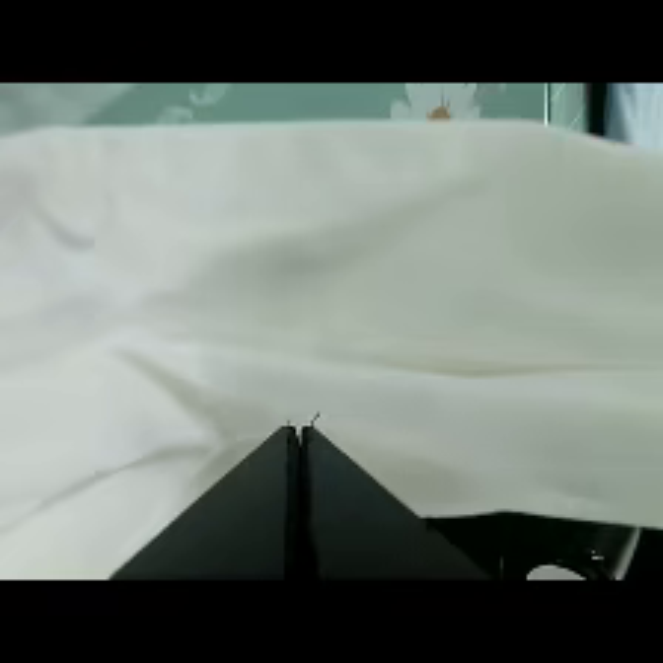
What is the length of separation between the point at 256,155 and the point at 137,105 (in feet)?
0.207

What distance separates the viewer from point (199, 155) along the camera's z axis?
0.263 meters

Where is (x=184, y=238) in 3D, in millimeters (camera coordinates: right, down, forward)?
(-46, -39, 266)

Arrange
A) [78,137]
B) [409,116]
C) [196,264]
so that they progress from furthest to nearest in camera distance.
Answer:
[409,116] → [196,264] → [78,137]

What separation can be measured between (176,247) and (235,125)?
0.054m

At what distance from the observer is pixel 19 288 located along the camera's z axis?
0.218 metres

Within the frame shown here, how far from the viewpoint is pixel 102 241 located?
0.238m

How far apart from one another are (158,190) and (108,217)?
0.023 meters

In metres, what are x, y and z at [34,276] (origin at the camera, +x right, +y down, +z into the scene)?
(-0.085, -0.021, 0.221)

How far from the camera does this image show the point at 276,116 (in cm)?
29.4

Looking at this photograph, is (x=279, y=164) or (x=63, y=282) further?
(x=279, y=164)

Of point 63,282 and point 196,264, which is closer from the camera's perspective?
point 63,282

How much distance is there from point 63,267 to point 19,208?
0.025 meters

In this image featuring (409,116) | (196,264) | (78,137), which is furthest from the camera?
(409,116)

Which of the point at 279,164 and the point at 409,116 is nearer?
the point at 279,164

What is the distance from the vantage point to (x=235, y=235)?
28.4 centimetres

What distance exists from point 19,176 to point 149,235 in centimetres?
5.5

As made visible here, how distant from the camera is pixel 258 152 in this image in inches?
11.35

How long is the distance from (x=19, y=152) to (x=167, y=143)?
0.190ft

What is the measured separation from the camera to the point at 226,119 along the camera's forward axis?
0.271 metres

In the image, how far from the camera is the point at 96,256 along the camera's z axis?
0.238 meters

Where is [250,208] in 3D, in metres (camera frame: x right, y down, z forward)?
(-0.024, -0.055, 0.288)

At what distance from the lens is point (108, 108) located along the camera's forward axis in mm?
226
